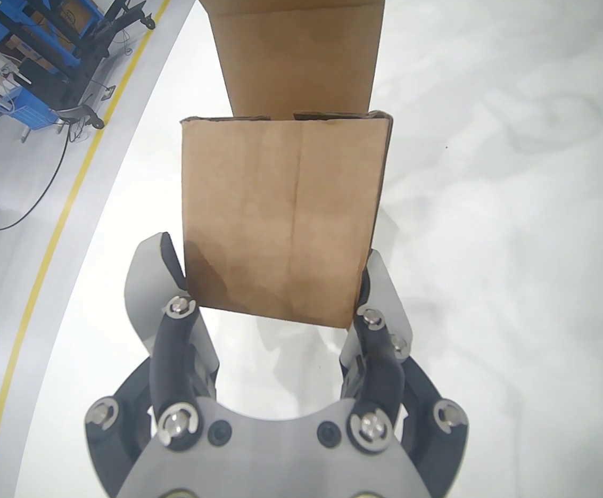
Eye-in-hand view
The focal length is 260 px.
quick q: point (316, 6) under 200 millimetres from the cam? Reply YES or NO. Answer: YES
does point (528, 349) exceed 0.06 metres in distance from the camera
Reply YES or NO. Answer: YES
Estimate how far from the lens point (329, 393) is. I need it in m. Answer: It's 0.173 metres away.
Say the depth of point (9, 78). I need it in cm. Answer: 170.2 centimetres or so.
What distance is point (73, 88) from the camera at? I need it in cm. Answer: Point (73, 88) sits about 158.3 centimetres away.
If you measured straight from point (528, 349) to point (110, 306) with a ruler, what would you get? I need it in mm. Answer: Best guess: 352 millimetres.
